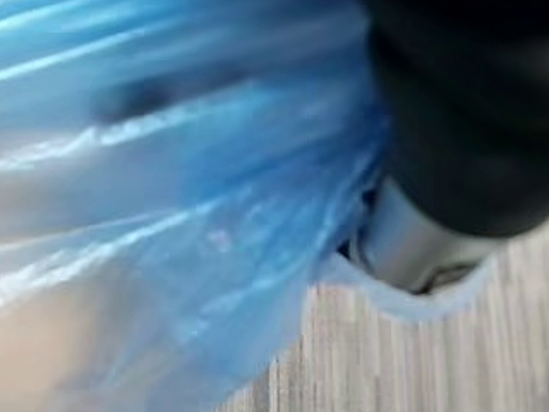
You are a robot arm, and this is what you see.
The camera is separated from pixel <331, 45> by 79 mm.
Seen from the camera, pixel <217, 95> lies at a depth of 82 mm.
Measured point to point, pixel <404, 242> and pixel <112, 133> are 46 mm apart.
